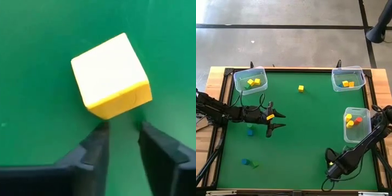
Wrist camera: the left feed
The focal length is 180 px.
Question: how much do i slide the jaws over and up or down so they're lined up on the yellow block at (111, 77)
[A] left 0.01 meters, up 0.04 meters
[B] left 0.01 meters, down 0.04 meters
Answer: A

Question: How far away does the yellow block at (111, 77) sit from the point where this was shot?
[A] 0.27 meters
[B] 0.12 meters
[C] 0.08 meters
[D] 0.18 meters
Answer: C

